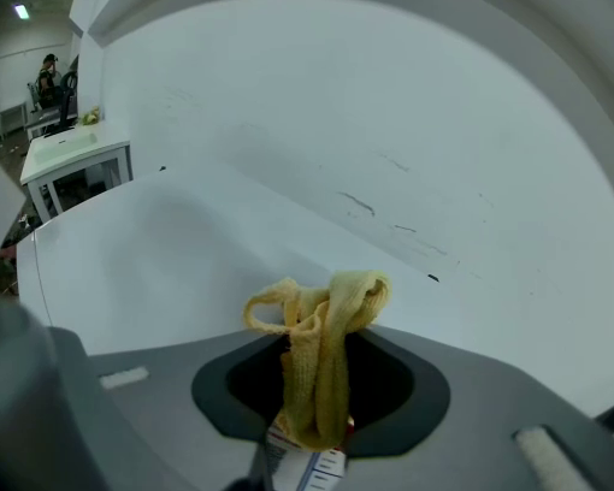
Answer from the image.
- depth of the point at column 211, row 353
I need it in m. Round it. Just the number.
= 0.07
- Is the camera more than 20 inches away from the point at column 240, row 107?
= No.
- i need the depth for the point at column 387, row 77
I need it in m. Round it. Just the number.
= 0.20
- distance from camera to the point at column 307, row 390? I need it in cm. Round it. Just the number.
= 9
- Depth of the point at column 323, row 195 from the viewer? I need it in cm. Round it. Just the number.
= 36
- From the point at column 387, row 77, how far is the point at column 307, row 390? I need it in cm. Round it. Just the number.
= 38
